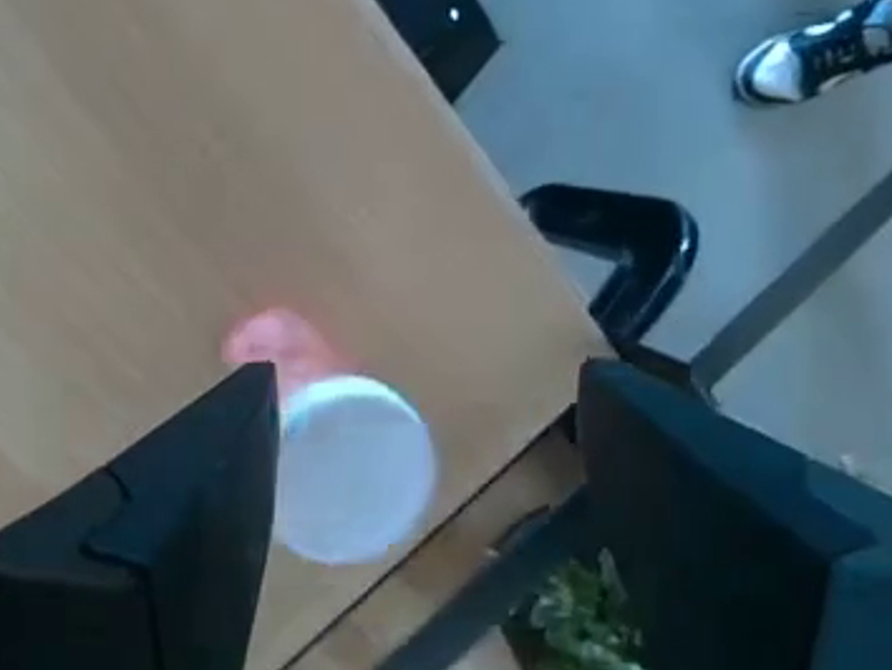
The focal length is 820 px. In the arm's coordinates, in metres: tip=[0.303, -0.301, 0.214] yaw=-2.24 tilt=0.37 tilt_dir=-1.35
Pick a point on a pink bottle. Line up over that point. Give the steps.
Pink bottle: at (328, 447)
Spot straight below the gripper: (337, 313)
Error right in the image ≈ -0.015 m
Error up in the image ≈ -0.009 m
Image right, in the arm's axes = (cos(yaw), sin(yaw)) = (cos(-2.24), sin(-2.24)) = (-0.620, -0.784)
Image up, in the arm's axes = (-sin(yaw), cos(yaw)) = (0.784, -0.620)
Move = error right × image right + error up × image up = -0.015 × (-0.620, -0.784) + (-0.009) × (0.784, -0.620) = (0.002, 0.017) m
New position = tip + move = (0.303, -0.301) + (0.002, 0.017) = (0.305, -0.284) m
Length of the move = √(0.002² + 0.017²) = 0.017 m
Already lined up (within 0.02 m)? 0.017 < 0.02, so yes
